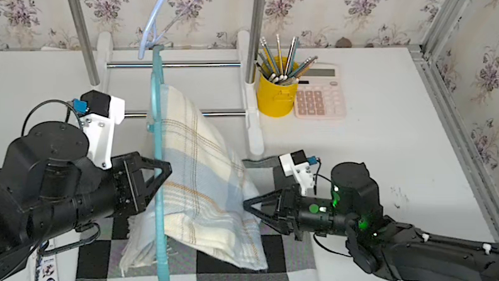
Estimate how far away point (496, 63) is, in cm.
104.2
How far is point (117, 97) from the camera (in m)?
0.56
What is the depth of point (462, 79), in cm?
116.5
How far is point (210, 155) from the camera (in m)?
0.76
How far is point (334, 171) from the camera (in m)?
0.71
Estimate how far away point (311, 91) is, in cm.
111.9
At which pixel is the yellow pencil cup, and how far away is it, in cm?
(273, 99), 103.7 cm
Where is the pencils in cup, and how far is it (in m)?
(277, 68), 1.065 m
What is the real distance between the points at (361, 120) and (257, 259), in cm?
51.2
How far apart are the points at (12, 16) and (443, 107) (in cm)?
111.6
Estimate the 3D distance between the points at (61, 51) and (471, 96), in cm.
105.5
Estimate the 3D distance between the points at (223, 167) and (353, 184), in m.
0.21
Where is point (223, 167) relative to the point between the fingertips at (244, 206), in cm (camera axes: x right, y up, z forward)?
-3.9, 7.5, -4.1
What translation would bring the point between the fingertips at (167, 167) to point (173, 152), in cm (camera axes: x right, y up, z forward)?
0.4, 0.7, 9.4
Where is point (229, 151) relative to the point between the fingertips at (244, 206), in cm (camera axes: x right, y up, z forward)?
-2.7, 9.7, 0.0
